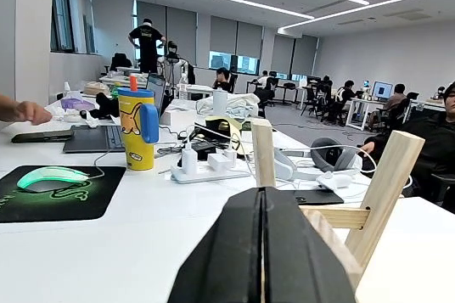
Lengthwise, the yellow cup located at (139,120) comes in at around 20.4 cm.
